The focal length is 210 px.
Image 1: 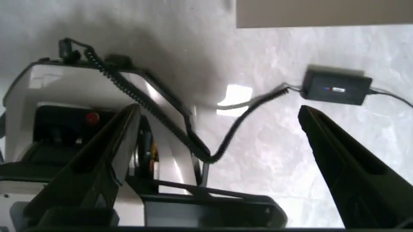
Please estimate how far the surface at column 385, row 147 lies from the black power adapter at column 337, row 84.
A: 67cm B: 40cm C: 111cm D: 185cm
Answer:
B
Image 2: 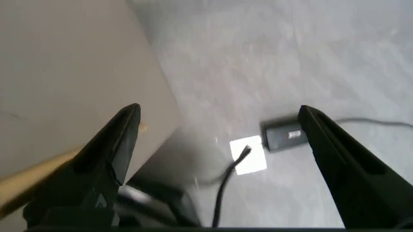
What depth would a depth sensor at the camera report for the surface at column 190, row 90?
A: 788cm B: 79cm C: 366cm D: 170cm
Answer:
B
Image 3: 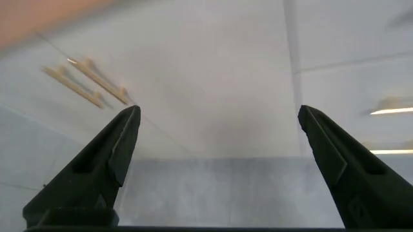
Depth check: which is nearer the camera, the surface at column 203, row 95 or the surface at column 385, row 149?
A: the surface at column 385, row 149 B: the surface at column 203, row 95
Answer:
B
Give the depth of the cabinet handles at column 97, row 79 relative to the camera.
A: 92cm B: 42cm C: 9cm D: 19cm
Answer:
B
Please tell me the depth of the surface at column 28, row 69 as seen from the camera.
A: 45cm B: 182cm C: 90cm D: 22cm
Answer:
A
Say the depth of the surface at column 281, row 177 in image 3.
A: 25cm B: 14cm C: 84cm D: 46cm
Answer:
C
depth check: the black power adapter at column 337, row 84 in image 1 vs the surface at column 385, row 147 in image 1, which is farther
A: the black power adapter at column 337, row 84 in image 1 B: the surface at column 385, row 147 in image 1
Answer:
B
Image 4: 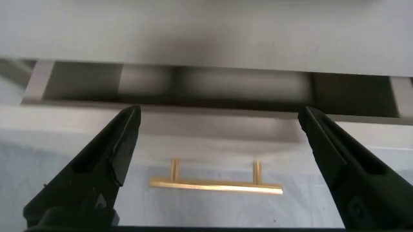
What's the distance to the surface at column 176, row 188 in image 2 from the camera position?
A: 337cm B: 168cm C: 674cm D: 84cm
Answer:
D
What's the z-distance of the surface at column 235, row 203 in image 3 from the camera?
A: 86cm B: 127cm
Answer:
A
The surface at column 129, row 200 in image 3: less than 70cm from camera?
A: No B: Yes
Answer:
A
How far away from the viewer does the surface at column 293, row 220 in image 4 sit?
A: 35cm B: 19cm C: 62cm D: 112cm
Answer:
C
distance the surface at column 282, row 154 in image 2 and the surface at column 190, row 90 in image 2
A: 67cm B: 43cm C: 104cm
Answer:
B
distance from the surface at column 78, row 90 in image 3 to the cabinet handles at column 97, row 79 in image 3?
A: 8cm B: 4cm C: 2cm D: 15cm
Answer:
A
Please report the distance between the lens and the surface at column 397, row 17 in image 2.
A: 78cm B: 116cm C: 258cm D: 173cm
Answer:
A
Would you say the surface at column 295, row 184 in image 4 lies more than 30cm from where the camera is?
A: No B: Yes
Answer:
B
